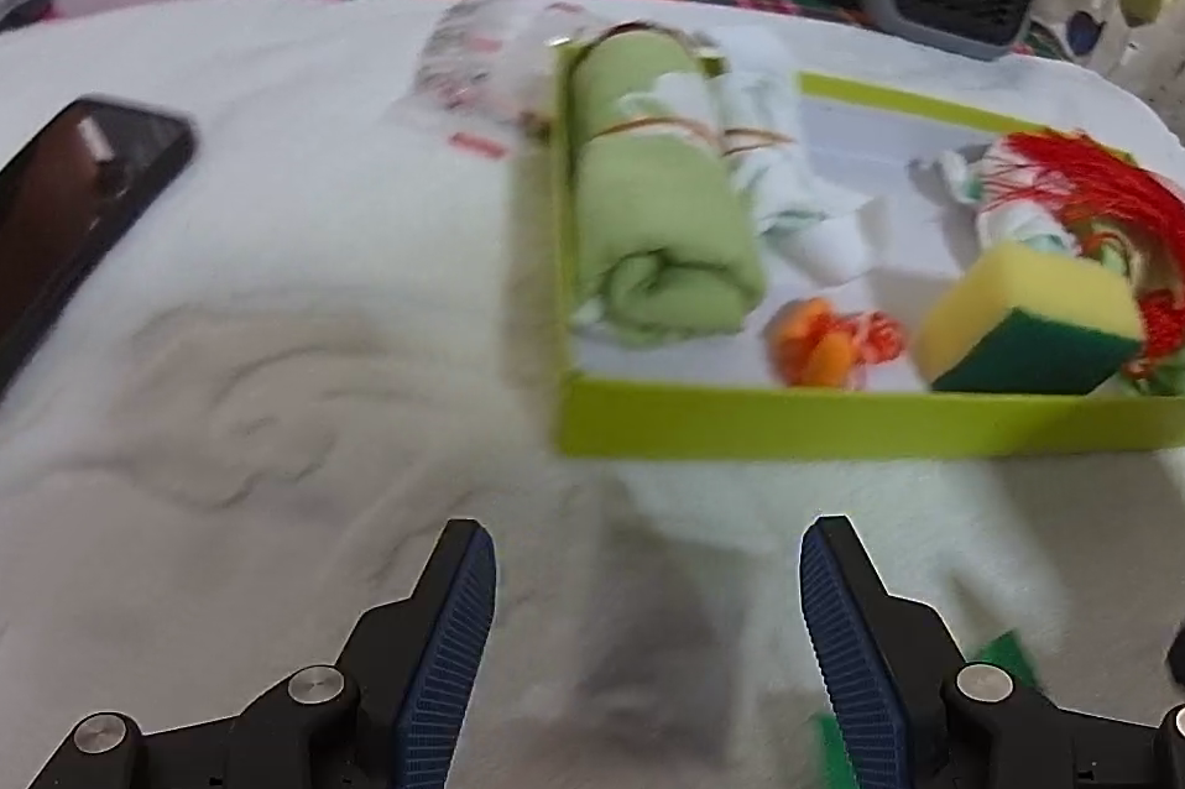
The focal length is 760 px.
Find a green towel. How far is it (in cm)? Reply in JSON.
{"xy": [669, 261], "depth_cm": 19.5}
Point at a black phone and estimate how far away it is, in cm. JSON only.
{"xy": [64, 193], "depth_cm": 19.5}
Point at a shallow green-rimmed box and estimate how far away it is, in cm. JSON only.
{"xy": [615, 417], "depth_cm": 17.6}
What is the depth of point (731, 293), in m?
0.199
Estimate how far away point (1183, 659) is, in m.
0.121
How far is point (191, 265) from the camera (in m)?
0.203
